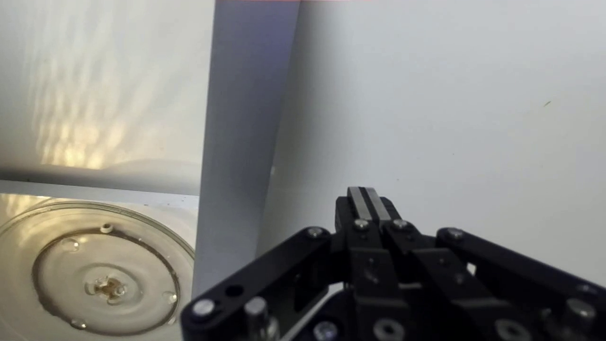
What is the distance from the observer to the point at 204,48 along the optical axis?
343 millimetres

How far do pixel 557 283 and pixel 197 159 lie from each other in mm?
365

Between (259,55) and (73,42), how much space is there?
327 millimetres

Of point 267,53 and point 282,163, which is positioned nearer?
point 267,53

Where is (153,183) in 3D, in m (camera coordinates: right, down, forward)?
(-0.181, 0.017, 0.406)

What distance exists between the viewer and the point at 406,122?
39.2 centimetres

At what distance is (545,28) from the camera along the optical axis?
357mm

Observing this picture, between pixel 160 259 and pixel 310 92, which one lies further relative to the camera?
pixel 160 259

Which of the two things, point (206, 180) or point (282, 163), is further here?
point (282, 163)

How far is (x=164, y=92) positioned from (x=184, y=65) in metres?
0.039

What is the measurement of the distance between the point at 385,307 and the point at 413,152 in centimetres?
35.9

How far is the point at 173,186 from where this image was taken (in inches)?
16.10

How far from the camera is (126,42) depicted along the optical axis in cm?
33.6

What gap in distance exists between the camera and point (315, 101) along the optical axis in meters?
0.375

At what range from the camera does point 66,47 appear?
1.096 ft

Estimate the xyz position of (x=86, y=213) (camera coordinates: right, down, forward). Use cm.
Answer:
(-24.0, 4.9, 36.8)

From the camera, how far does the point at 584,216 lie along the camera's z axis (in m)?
0.464

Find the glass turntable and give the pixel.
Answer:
(109, 279)
